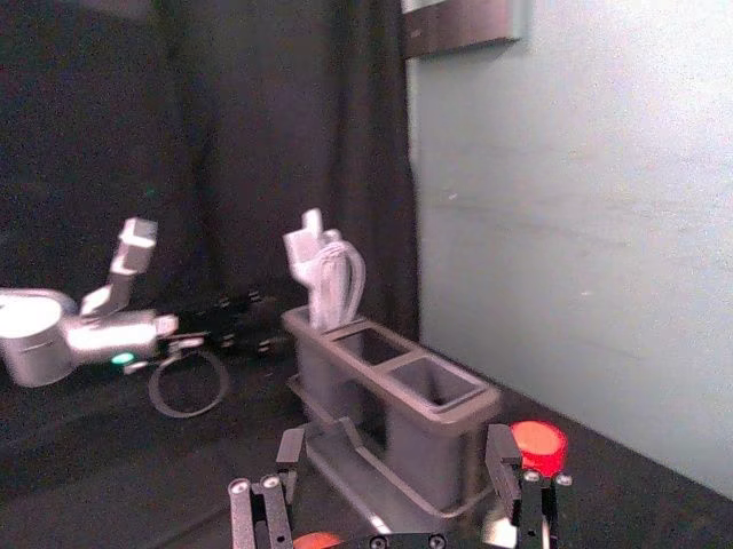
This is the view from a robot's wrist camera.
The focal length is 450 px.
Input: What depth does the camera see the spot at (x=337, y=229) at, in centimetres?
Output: 109.4 centimetres
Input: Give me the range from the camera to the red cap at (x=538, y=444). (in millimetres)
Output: 251 millimetres
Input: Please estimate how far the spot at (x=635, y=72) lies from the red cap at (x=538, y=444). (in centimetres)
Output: 65.6 centimetres
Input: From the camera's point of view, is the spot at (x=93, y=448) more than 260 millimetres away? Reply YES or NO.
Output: YES
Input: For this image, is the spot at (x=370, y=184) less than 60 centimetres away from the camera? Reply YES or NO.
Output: NO
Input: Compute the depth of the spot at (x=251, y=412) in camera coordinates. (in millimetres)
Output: 568 millimetres
